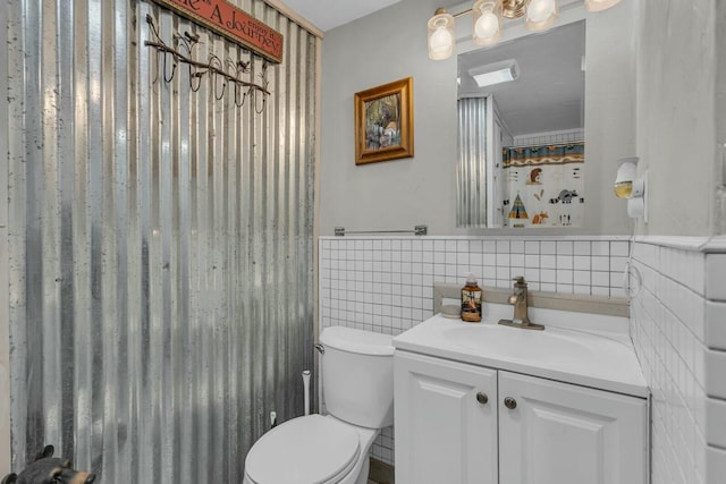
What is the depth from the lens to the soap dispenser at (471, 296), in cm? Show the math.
Edges: (471, 275), (471, 322)
True size parallel to the image plane ≈ 20.4 cm
Apparent size = 322 - 275 = 47 px
Focal length ≈ 350 px
Depth = focal length · true size / apparent size = 350 · 20.4 / 47 = 151.9 cm
